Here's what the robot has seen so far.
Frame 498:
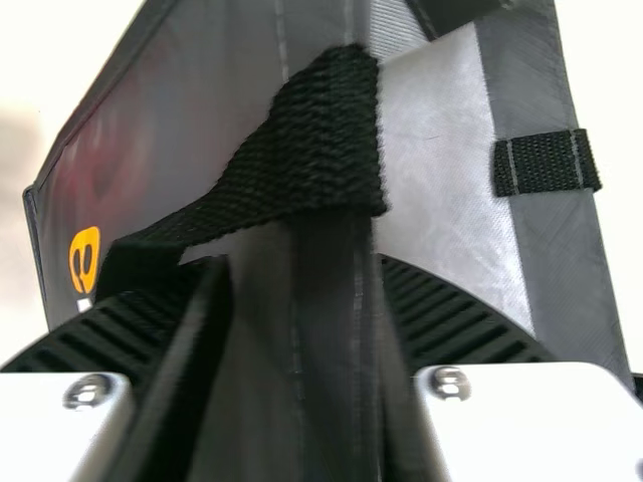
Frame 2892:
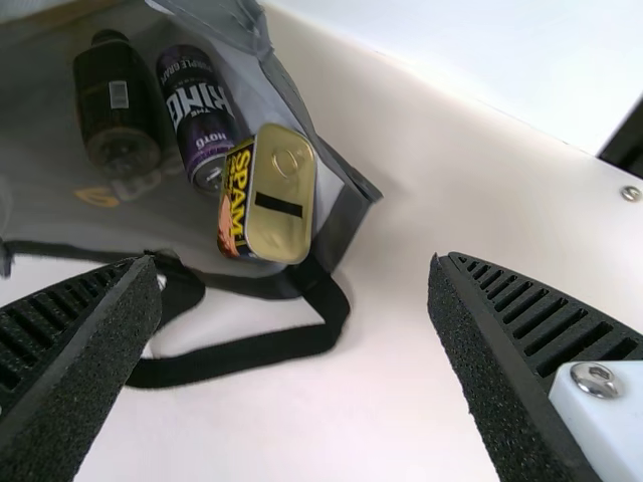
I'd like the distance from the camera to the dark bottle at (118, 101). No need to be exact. 35 centimeters
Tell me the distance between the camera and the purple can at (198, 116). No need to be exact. 33 centimeters
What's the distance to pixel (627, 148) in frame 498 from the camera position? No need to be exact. 43 centimeters
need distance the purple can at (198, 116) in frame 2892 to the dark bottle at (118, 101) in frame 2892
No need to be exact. 8 centimeters
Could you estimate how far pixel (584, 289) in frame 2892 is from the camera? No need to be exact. 28 centimeters
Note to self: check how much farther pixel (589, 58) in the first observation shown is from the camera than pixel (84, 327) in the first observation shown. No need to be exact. 36 centimeters
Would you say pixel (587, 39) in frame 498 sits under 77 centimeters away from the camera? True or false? true
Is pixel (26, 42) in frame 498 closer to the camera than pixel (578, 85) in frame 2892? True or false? false
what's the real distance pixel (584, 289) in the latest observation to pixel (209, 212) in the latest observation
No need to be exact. 30 centimeters
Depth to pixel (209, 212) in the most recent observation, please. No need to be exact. 35 centimeters
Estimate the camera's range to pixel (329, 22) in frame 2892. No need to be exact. 43 centimeters
